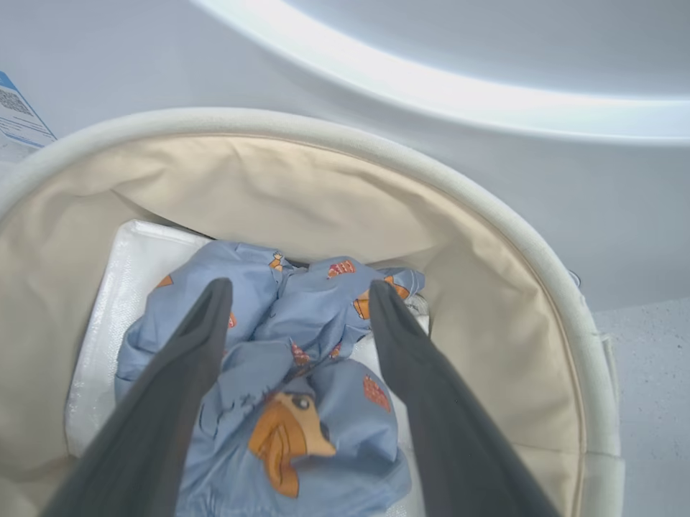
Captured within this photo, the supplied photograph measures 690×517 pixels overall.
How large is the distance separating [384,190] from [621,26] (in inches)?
4.51

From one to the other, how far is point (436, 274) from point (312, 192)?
0.095 metres

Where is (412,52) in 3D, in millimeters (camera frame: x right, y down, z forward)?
(29, -90, 152)

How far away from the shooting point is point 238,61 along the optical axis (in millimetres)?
155

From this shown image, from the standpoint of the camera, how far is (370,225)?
21.7cm

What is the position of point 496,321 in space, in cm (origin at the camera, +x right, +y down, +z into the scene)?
(8.3, 3.5, 20.0)

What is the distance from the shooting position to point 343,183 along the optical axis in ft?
0.654

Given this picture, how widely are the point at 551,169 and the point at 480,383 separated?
122mm

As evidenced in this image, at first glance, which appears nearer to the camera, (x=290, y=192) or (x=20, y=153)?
(x=290, y=192)

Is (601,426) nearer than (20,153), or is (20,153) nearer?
(601,426)

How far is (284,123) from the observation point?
0.175m

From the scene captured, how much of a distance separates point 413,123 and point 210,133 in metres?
0.102

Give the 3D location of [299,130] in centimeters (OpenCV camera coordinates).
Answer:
(-2.4, -6.6, 17.7)

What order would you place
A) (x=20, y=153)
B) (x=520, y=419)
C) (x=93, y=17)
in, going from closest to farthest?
(x=93, y=17)
(x=520, y=419)
(x=20, y=153)

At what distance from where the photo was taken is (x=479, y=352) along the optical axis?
0.211m

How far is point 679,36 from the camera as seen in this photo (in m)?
0.125

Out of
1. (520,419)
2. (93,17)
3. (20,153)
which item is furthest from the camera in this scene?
(20,153)

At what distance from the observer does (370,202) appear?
206 mm

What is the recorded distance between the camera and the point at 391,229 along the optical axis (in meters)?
0.215

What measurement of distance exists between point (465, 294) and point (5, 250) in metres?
0.250

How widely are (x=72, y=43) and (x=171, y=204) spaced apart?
0.097 m

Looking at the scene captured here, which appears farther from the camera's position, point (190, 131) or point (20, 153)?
point (20, 153)

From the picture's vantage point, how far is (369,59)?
0.156 metres
